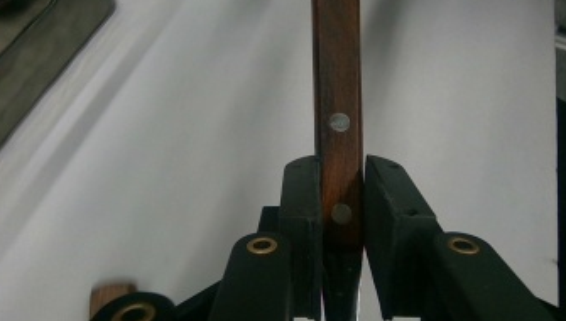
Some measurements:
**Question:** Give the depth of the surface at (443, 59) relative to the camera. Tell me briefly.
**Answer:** About 215 millimeters from the camera.

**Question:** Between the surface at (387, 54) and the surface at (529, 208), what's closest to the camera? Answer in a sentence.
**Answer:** I'd say the surface at (529, 208).

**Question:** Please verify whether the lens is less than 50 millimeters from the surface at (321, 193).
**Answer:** No.

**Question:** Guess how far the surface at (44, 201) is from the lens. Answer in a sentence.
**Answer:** The depth is 169 millimeters.

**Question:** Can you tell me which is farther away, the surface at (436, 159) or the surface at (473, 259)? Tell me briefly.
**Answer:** The surface at (436, 159), by depth.

